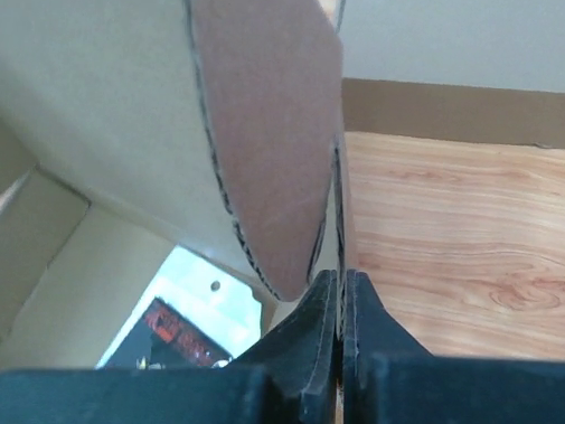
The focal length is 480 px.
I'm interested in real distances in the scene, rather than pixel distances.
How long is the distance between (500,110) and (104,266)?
0.312 metres

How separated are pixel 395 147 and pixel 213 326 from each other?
192mm

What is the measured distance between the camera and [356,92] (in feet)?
1.124

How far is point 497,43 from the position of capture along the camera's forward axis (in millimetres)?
317

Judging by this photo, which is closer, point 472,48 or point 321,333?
point 321,333

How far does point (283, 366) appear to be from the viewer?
0.078 m

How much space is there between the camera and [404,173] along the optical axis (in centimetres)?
36.2

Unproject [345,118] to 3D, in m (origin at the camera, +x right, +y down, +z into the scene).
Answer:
(0.049, -0.073, 0.372)

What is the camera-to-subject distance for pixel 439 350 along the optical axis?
30.9 centimetres

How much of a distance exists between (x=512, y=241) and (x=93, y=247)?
1.029 ft

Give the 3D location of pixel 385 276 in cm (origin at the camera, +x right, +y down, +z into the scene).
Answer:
(7.4, 4.6, 33.6)

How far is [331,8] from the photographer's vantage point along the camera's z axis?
0.435m

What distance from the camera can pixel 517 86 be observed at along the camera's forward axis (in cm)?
30.1

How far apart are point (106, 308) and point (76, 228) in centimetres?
7.1

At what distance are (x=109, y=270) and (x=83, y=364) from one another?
6.9 centimetres

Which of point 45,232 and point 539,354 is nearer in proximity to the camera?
point 539,354

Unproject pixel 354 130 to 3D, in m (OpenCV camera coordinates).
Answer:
(0.058, -0.066, 0.385)

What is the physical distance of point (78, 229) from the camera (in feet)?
1.293

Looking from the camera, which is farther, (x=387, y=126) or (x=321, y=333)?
(x=387, y=126)

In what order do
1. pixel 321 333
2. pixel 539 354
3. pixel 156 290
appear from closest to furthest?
pixel 321 333
pixel 539 354
pixel 156 290

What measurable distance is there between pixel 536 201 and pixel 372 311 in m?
0.280

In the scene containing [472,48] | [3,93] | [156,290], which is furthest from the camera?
[156,290]

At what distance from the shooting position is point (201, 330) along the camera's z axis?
0.340 metres
